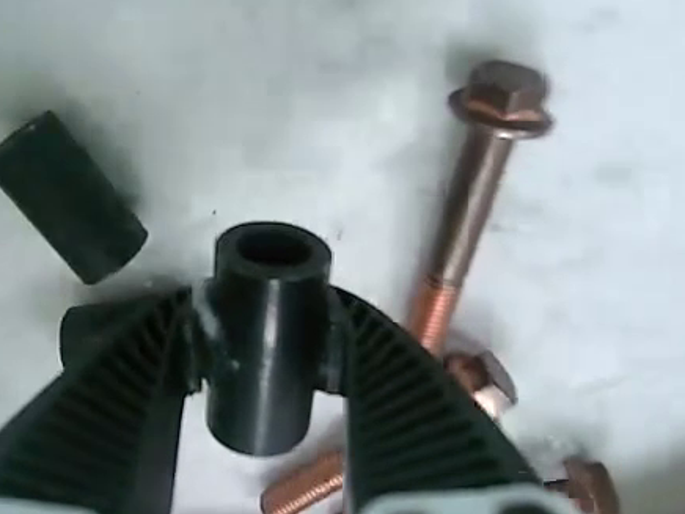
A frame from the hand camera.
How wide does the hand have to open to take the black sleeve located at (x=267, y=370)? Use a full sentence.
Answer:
Width-wise, the black sleeve located at (x=267, y=370) comes in at 2.2 cm.
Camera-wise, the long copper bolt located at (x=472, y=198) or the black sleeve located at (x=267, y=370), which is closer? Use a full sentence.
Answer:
Between the long copper bolt located at (x=472, y=198) and the black sleeve located at (x=267, y=370), the lens is nearest to the black sleeve.
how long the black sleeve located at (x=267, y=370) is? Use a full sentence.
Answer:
At full length, the black sleeve located at (x=267, y=370) measures close to 4.2 cm.
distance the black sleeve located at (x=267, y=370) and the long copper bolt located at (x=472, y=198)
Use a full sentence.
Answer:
From the black sleeve located at (x=267, y=370) to the long copper bolt located at (x=472, y=198) it is 5.7 cm.
